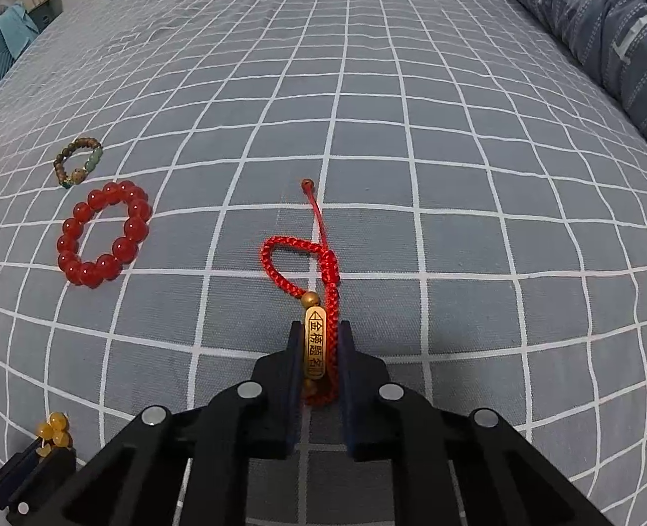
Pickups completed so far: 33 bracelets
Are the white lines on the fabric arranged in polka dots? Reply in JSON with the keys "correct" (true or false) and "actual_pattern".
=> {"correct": false, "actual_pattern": "grid"}
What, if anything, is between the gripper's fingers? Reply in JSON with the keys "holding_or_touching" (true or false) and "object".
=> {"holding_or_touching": true, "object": "red braided cord bracelet with a gold bar"}
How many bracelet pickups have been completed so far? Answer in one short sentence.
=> So far, 33 bracelet pickups have been completed.
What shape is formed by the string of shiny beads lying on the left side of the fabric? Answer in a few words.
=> An open ring
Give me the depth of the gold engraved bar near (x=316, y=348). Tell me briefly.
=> Measured from the camera, the gold engraved bar near (x=316, y=348) is 0.116 meters away.
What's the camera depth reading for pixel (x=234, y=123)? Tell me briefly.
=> Looking through the camera, pixel (x=234, y=123) is about 0.192 meters away.
